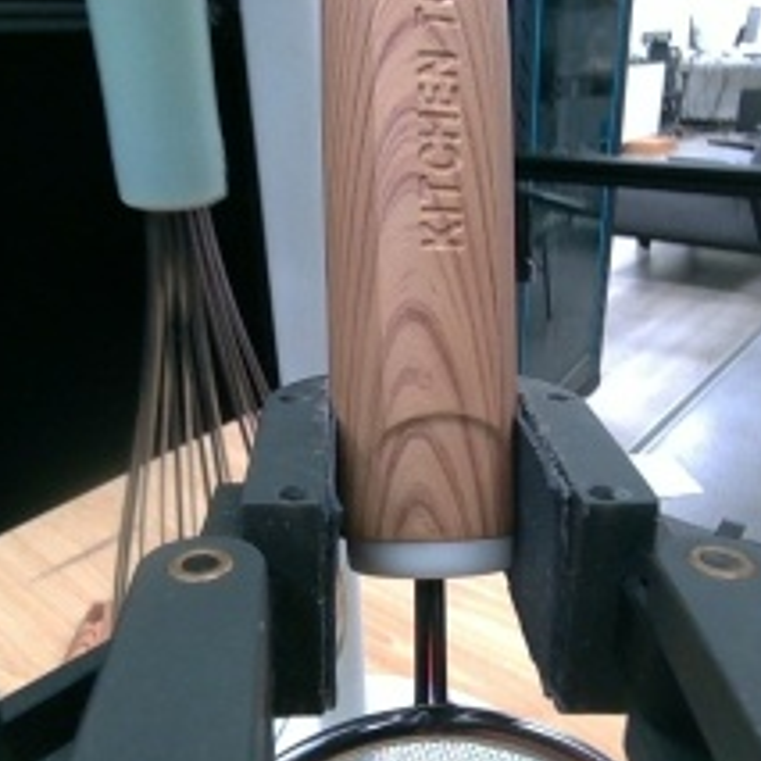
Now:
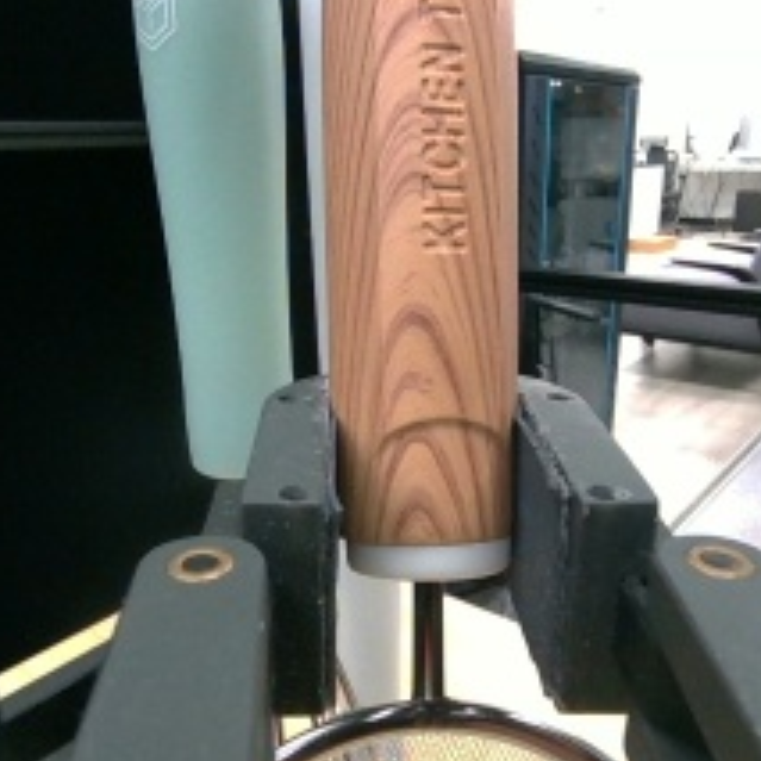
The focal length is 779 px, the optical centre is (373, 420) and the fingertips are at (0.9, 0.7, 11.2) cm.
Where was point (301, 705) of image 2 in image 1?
[173, 252]
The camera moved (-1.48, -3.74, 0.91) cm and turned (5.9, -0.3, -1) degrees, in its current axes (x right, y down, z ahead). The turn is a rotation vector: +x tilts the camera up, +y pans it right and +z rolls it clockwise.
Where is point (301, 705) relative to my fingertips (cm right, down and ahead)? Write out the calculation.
Same point in image 1: (173, 252)
Lens distortion: small
Corrected for the turn = (173, 252) rotated by (-5.9, 0.3, 1) degrees = (183, 331)
Shift in y = 331 - 705 = -374 px
Pixels from centre = 331 - 420 = -89 px
Depth = (focal length * move down - pixels from centre * move ahead) / shift = (779 * (-3.74) - (-89) * 0.91) / (-374) = (-2913.46 - (-80.99)) / (-374) = -2832.47 / (-374) = 7.6 cm
Right of the camera = (x - centre x) * depth / focal length = (301 - 373) * 7.6 / 779 = -0.7 cm
Down from the camera = (y - centre y) * depth / focal length = (705 - 420) * 7.6 / 779 = 2.8 cm
Offset = (right, down, depth) - fingertips = (-0.7, 2.8, 7.6) - (0.9, 0.7, 11.2) = (-1.6, 2.1, -3.6) cm
Between the fingers? maybe
